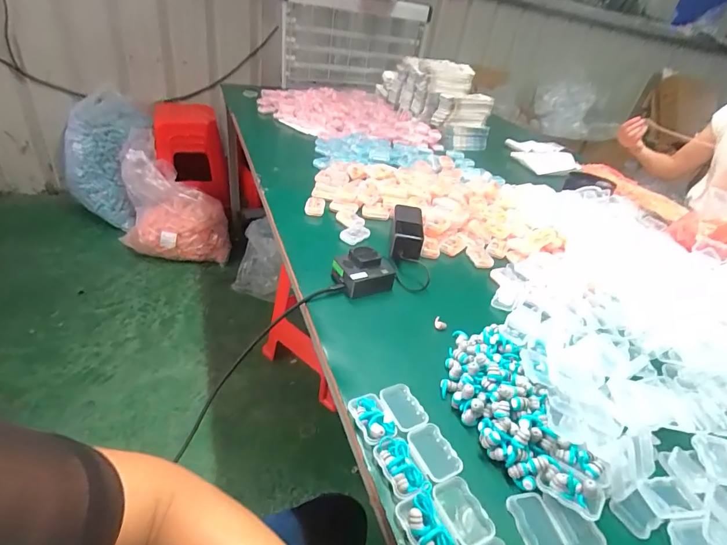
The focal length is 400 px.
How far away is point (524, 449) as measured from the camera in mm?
391

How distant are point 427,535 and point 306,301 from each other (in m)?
0.329

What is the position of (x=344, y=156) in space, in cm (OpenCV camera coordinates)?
(-5.2, -32.2, 110.1)

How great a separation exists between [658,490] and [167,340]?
1.427 meters

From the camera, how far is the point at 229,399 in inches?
47.00

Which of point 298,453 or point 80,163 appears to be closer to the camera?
point 298,453

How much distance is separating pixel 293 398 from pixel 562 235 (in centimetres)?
90.9

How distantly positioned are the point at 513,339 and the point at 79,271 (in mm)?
1921

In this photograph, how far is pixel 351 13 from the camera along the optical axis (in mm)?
1442

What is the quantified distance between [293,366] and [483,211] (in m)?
0.879

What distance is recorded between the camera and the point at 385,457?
14.91 inches

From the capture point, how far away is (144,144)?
5.988ft

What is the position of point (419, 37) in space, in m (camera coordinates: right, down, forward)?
(0.207, -0.870, 1.469)

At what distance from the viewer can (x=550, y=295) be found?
2.056 ft

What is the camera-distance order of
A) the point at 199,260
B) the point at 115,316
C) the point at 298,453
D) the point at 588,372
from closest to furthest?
the point at 588,372, the point at 298,453, the point at 115,316, the point at 199,260

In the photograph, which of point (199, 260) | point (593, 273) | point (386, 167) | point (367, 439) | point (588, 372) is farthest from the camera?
point (199, 260)

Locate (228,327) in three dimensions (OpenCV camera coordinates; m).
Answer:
(-0.554, 0.228, 1.630)

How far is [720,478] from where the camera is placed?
1.357 feet

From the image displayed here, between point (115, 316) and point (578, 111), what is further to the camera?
point (578, 111)

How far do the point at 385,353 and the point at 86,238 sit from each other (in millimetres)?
1983

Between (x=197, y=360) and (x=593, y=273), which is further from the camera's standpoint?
(x=197, y=360)

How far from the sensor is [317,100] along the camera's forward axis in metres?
1.411

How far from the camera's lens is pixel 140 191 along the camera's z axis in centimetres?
186.4
